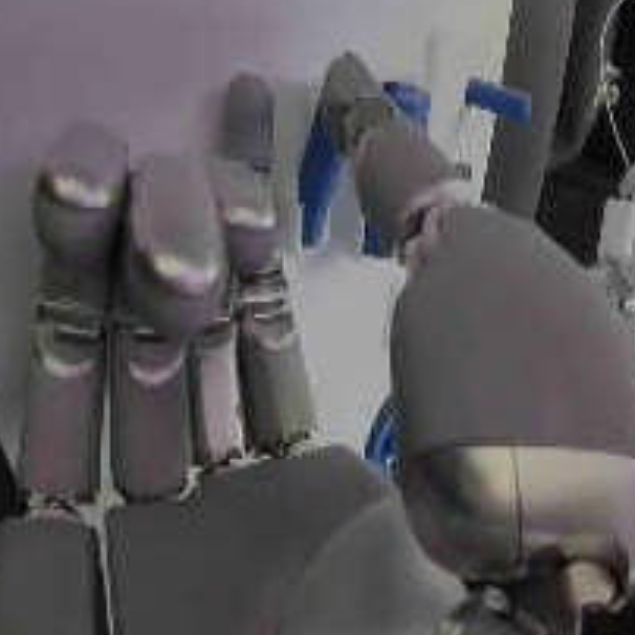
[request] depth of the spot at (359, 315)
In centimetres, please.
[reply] 25.1
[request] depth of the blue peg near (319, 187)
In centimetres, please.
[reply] 15.7
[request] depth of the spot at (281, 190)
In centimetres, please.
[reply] 15.7
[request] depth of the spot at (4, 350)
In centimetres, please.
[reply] 9.8
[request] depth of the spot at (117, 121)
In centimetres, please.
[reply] 10.1
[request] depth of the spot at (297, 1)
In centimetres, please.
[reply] 12.9
